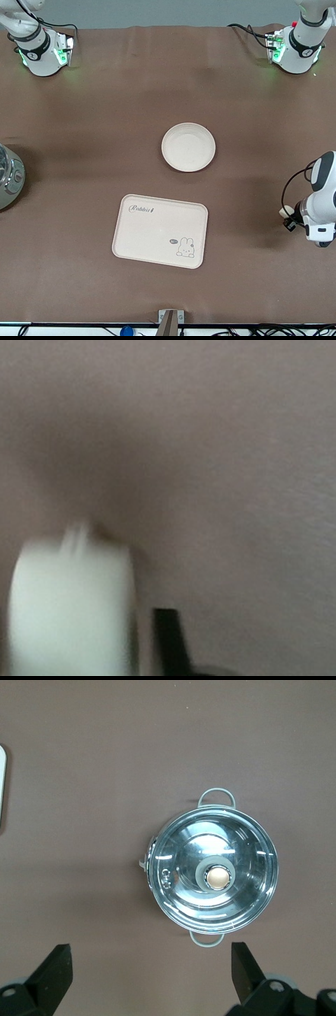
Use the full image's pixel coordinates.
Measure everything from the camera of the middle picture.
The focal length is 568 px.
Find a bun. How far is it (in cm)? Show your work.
Position in the image: (70, 616)
Opposite edges: (8, 655), (137, 655)
Apparent size = 137 - 8 = 129 px
Real size ≈ 3.3 cm
Distance = focal length · real size / apparent size = 568 · 3.3 / 129 = 14.5 cm
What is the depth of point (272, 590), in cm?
17.1
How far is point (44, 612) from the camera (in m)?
0.14
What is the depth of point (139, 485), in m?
0.17
